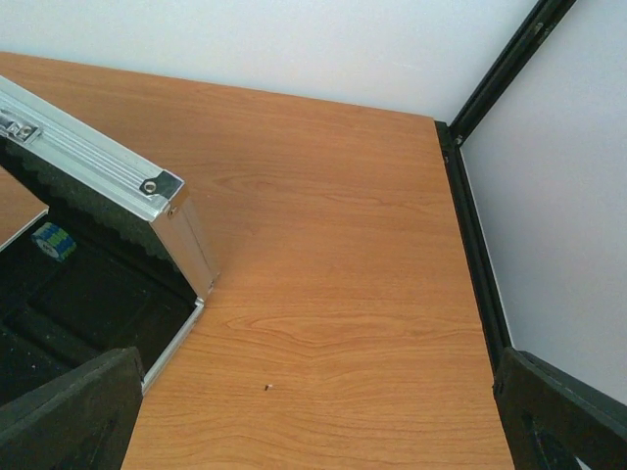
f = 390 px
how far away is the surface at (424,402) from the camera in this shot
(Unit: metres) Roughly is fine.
0.43 m
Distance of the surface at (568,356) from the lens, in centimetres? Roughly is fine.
45 cm
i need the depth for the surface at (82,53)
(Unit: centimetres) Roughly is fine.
56 cm
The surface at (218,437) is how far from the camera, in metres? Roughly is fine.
0.37 m
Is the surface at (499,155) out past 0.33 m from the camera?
yep
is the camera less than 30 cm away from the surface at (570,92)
nope
